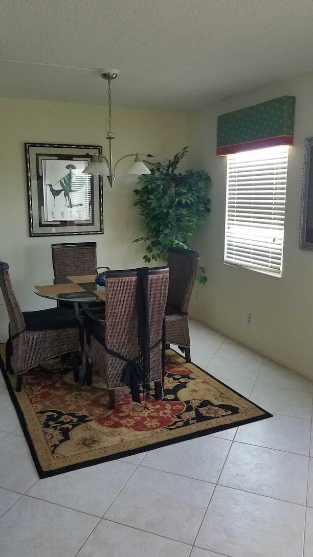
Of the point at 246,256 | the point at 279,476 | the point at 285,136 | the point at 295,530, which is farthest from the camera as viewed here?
the point at 246,256

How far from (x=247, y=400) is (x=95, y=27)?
262cm

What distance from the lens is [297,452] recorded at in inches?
97.1

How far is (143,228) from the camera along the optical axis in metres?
4.61

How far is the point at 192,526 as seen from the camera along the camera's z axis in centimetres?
193

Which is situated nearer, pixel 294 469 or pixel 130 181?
pixel 294 469

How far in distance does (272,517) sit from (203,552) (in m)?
0.40

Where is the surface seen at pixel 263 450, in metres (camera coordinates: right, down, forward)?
(0.63, 1.01, 2.49)

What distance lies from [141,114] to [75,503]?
3.95 m

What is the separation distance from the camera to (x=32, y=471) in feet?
7.53

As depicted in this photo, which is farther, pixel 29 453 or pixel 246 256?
pixel 246 256

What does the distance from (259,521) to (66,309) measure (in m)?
2.35

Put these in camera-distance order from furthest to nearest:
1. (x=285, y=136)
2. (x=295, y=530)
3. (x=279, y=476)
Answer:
(x=285, y=136) > (x=279, y=476) > (x=295, y=530)

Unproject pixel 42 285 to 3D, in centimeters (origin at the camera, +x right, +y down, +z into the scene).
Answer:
(-100, 6, 371)

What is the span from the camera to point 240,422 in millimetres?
2777

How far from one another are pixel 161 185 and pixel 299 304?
184cm

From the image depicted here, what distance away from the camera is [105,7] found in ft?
7.17

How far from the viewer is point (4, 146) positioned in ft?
13.7

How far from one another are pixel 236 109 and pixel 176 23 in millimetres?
1820

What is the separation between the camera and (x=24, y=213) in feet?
14.3

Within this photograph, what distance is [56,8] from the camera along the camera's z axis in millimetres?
2197

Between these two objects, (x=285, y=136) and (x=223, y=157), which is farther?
(x=223, y=157)

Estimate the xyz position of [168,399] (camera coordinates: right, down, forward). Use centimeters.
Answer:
(9, 88, 310)
